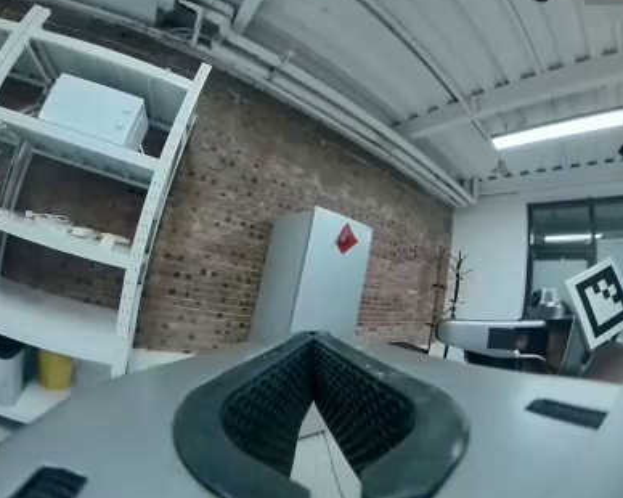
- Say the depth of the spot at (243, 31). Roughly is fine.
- 4 ft.
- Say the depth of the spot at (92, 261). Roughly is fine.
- 4 ft.
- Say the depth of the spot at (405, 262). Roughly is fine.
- 10 ft.
